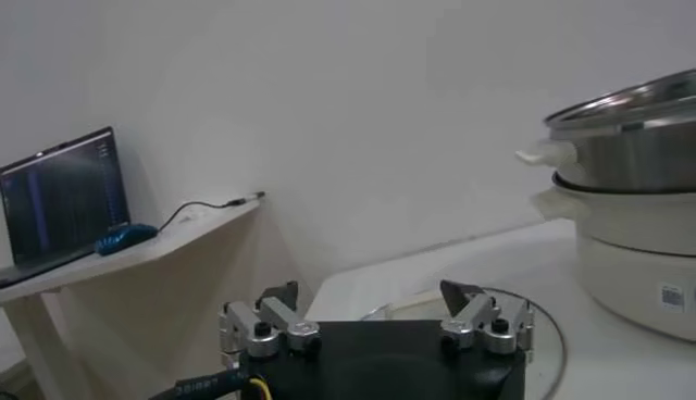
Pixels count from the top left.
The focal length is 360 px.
**Question:** What is the Euclidean distance between the surface at (621, 349) and the surface at (147, 146)?
**Answer:** Roughly 922 mm

**Question:** At what distance from the camera does the surface at (621, 349) appear?
**Answer:** Roughly 340 mm

**Question:** In terms of distance from the camera, does the surface at (609, 303) exceed the surface at (479, 65)? True or false?
**Answer:** False

**Question:** What distance separates the surface at (211, 142) from the camera?
**Answer:** Roughly 794 mm

**Question:** How far is the surface at (147, 146) from where the picture was taken?
**Answer:** Roughly 825 mm

**Question:** From this vantage point, how far off is the surface at (133, 166)?
**Answer:** Roughly 845 mm

**Question:** How far off is the surface at (133, 166) from the surface at (609, 303)?
**Answer:** Roughly 942 mm

**Question:** Is the surface at (138, 110) nearer than 400 mm to the camera or not? True or false?
**Answer:** False

